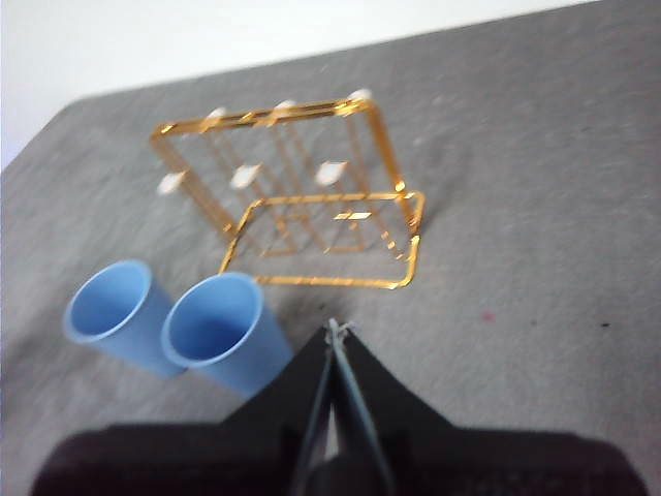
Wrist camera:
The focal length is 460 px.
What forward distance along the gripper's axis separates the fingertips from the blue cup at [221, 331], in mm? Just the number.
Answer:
256
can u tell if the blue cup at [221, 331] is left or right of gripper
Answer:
left
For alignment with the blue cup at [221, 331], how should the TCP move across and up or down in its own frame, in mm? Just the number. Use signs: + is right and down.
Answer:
[-107, 155]
